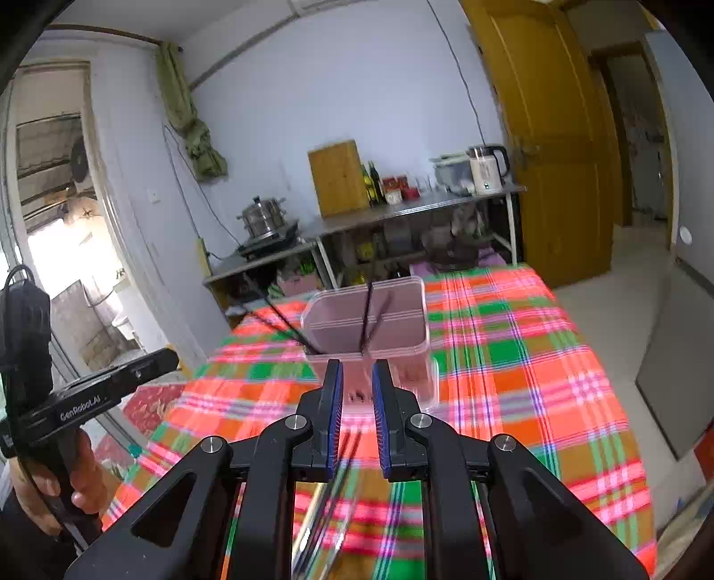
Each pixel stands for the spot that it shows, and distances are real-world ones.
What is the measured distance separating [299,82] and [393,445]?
1919 mm

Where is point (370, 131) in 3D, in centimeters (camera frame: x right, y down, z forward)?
(9.6, -103.1, 145.9)

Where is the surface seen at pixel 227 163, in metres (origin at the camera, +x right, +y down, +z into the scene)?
(-0.876, -0.940, 1.580)

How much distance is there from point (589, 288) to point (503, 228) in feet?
2.57

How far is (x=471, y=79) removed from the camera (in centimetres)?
119.8

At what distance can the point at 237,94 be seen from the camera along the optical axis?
1.34m

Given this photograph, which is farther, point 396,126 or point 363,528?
point 396,126

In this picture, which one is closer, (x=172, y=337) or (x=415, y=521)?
(x=415, y=521)

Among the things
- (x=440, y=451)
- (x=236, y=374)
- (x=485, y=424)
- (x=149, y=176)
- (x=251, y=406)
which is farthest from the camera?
(x=149, y=176)

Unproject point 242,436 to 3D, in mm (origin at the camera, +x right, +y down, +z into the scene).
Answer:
(-171, 208, 355)

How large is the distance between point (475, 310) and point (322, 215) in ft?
4.71

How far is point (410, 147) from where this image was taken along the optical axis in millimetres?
1482

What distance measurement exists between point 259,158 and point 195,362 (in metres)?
1.35

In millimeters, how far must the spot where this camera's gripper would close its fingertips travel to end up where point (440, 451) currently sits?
69

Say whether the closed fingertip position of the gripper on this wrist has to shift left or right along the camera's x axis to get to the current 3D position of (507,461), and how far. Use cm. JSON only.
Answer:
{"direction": "right", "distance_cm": 4.0}

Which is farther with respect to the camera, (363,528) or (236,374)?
(236,374)

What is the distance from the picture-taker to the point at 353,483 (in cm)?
25.9

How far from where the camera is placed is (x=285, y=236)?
1403 mm

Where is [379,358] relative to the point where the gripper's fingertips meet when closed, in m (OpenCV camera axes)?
(0.024, 0.025, 0.153)

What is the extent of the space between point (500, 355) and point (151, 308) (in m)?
1.55

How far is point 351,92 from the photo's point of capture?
1.34 meters

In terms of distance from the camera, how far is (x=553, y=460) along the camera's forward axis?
0.19m

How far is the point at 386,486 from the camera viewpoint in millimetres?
244

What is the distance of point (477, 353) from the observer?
0.37 meters

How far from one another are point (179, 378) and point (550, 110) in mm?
3120

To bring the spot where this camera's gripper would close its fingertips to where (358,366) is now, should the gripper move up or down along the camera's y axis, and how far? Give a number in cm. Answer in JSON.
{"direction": "down", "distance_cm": 3.8}

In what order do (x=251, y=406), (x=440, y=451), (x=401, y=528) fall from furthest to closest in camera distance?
(x=251, y=406) → (x=401, y=528) → (x=440, y=451)
